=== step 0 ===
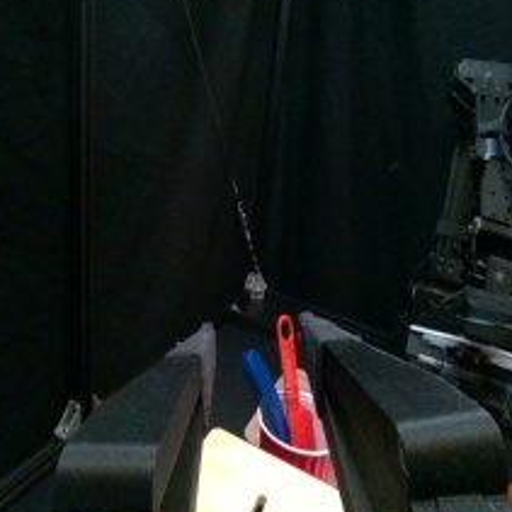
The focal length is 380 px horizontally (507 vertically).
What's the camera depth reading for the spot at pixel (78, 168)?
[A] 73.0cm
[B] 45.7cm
[B] 45.7cm
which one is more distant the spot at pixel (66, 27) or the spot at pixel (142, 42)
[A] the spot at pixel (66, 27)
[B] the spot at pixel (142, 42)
[B] the spot at pixel (142, 42)
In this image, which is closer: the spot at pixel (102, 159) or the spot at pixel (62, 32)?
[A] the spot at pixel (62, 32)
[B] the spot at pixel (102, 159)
[A] the spot at pixel (62, 32)
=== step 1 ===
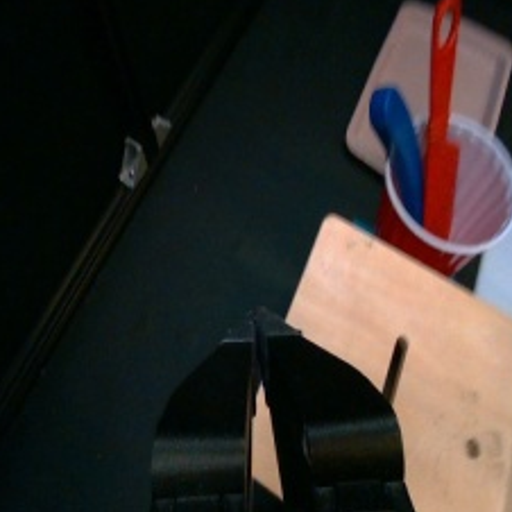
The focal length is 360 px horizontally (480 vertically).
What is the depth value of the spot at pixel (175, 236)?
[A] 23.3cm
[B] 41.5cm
[B] 41.5cm
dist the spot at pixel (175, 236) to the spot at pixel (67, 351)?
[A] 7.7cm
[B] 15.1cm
[B] 15.1cm
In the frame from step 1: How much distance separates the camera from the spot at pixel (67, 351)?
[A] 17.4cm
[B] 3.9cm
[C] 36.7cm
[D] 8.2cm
[C] 36.7cm
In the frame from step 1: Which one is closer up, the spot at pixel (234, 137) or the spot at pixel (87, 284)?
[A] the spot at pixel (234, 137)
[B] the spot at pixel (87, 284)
[B] the spot at pixel (87, 284)
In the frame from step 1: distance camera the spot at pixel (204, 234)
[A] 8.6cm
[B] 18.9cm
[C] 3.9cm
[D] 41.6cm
[D] 41.6cm
